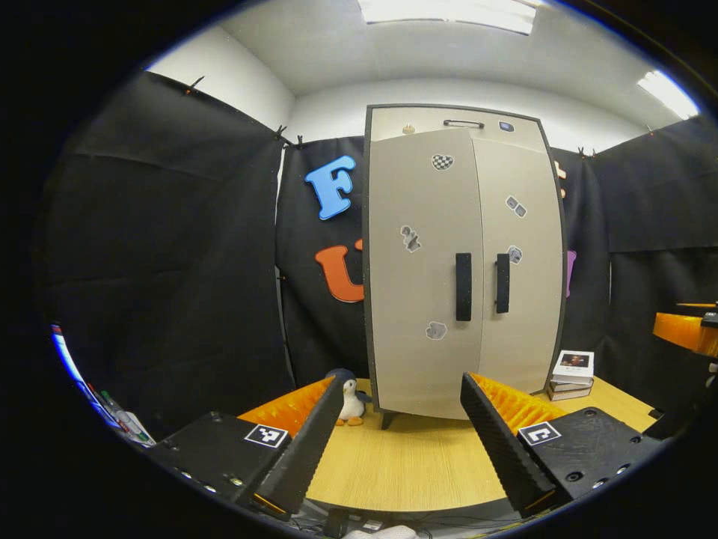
I want to know how far the cabinet at (462,262) is from the spot at pixel (359,378). It's about 98.3 centimeters.
What's the distance to the spot at pixel (582,343) from the camera position? It's about 77.1 centimeters away.
What's the 3D distance the spot at pixel (554,271) to the spot at pixel (222,319)? Somewhere around 107.8 centimeters.
How far off is the cabinet at (462,262) from whoever took this picture? That's 41.1 centimeters.
Would the spot at pixel (252,233) be farther from the viewpoint than the spot at pixel (554,271)? (yes/no) yes
